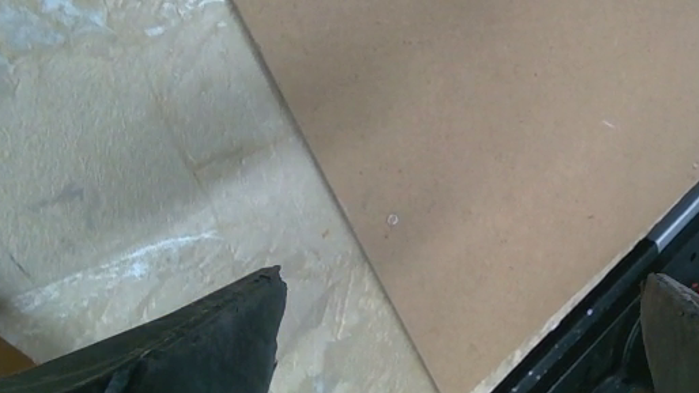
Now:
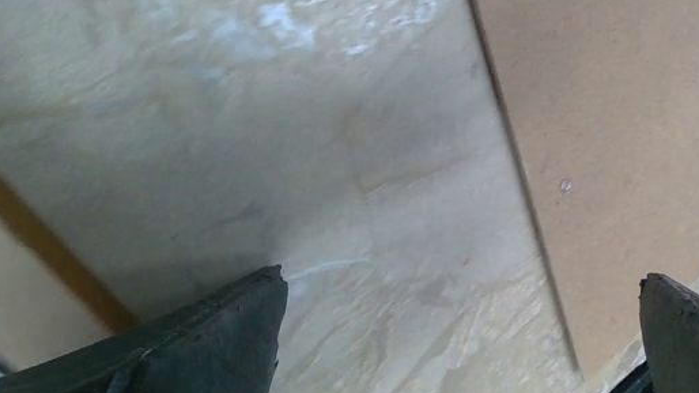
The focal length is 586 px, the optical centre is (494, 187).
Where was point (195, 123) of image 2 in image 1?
out of view
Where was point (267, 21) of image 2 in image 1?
[48, 7]
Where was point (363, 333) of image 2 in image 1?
hidden
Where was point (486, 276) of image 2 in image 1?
[351, 247]
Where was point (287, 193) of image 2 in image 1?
[106, 174]
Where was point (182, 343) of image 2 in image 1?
on the gripper
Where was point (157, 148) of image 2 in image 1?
out of view
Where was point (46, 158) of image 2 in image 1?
out of view
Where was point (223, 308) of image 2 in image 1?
on the gripper
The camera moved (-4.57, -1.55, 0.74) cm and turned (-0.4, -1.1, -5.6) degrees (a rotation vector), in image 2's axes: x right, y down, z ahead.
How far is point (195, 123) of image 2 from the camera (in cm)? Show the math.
In image 1: out of view, so can't triangulate
Depth by eye ≈ 12.5 cm
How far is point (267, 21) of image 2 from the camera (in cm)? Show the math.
In image 1: (48, 7)
Lens distortion: too large to triangulate
Depth by eye ≈ 12.6 cm
